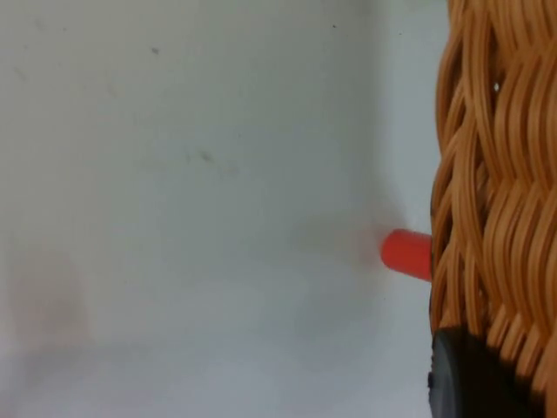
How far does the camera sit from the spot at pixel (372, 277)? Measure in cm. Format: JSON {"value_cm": 35.9}
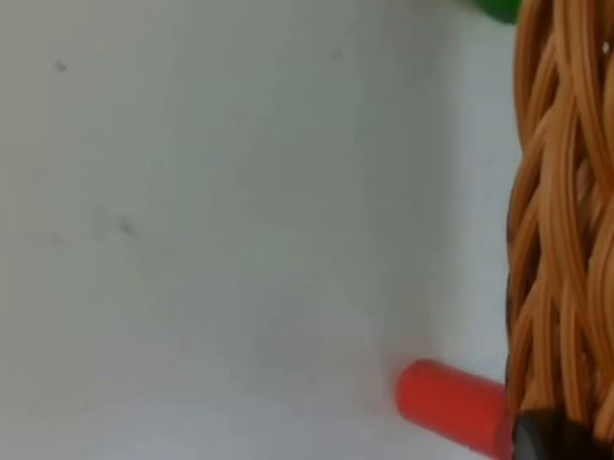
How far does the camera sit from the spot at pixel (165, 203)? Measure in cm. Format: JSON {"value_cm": 29.3}
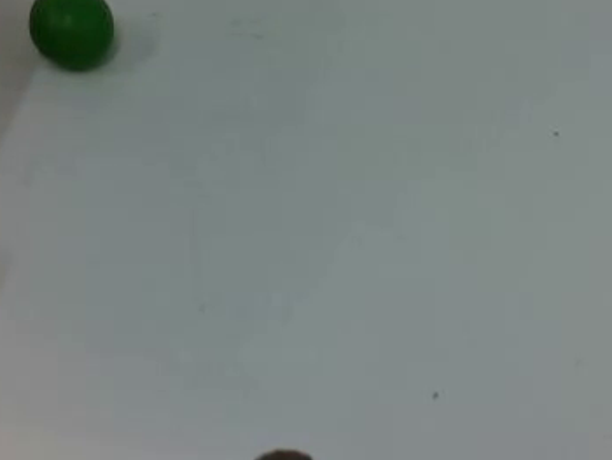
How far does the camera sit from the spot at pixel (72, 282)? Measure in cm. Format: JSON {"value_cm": 49.3}
